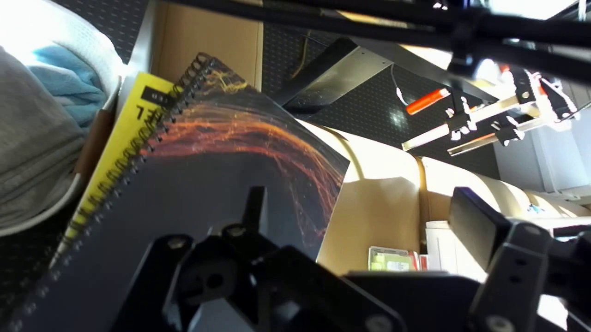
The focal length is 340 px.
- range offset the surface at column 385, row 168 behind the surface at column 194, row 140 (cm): 52.3
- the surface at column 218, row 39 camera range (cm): 31.9
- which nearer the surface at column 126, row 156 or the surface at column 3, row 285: surface at column 126, row 156
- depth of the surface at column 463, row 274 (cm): 69.9
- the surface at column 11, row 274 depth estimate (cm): 69.0
